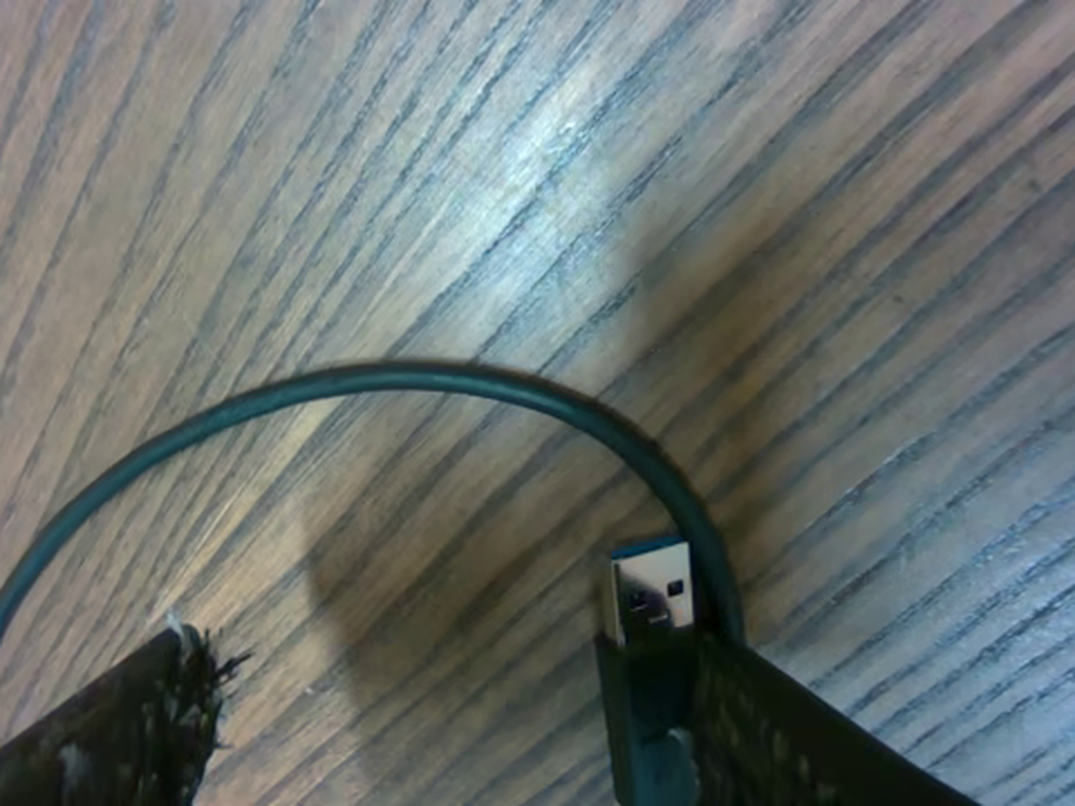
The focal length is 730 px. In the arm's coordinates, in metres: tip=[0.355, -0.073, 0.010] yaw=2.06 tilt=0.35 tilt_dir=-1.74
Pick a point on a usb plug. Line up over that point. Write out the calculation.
Usb plug: pixel (661, 587)
Going straight down, the gripper lands at: (495, 597)
Error right in the image ≈ 0.024 m
Error up in the image ≈ 0.007 m
Image right, in the arm's axes = (cos(yaw), sin(yaw)) = (cos(2.06), sin(2.06)) = (-0.470, 0.883)
Image up, in the arm's axes = (-sin(yaw), cos(yaw)) = (-0.883, -0.470)
Move = error right · image right + error up · image up = 0.024 · (-0.470, 0.883) + 0.007 · (-0.883, -0.470) = (-0.017, 0.018) m
Target = tip + move = (0.355, -0.073) + (-0.017, 0.018) = (0.338, -0.055) m
Distance to move = √((-0.017)² + 0.018²) = 0.025 m
Lined up already (within 0.02 m)? 0.025 ≥ 0.02, so no
